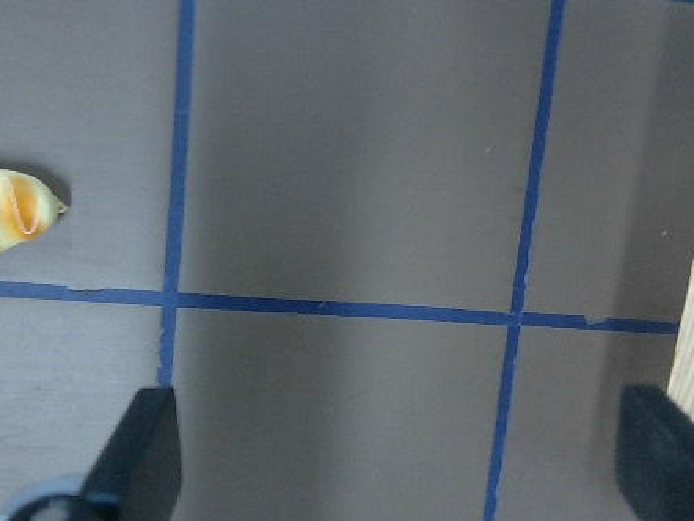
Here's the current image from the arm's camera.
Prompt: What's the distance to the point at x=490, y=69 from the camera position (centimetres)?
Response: approximately 48.8 centimetres

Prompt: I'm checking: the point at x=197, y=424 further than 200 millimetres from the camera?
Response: yes

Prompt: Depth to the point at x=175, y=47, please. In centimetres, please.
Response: approximately 45.1 centimetres

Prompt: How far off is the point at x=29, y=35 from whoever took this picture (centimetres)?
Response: approximately 43.5 centimetres

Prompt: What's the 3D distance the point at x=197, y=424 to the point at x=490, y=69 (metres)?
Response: approximately 0.312 metres

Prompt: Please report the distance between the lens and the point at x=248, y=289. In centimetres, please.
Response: approximately 49.2 centimetres

